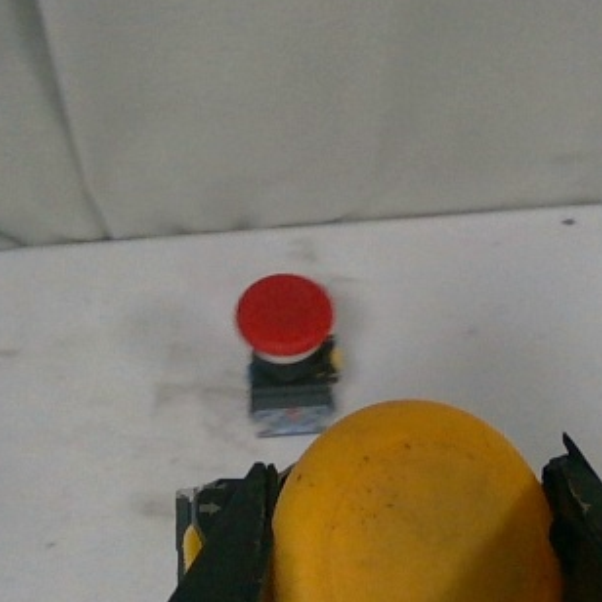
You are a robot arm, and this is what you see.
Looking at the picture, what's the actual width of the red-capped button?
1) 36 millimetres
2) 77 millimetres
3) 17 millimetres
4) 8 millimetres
1) 36 millimetres
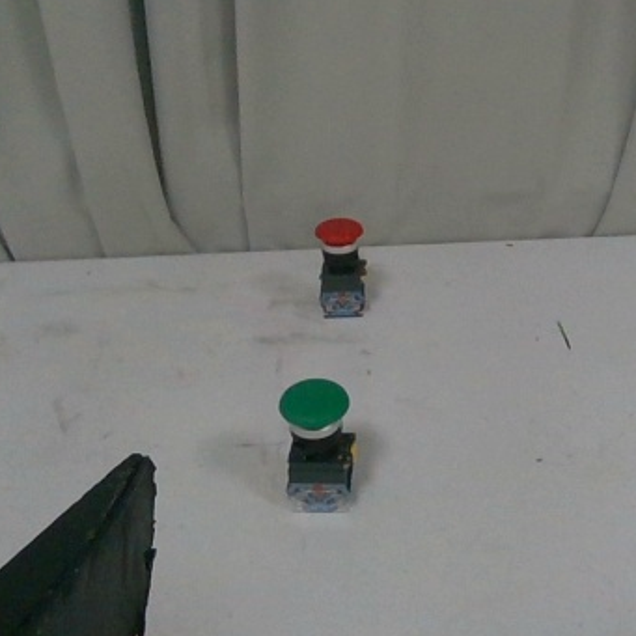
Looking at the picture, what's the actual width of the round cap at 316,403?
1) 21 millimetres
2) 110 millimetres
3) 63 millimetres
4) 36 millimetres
4) 36 millimetres
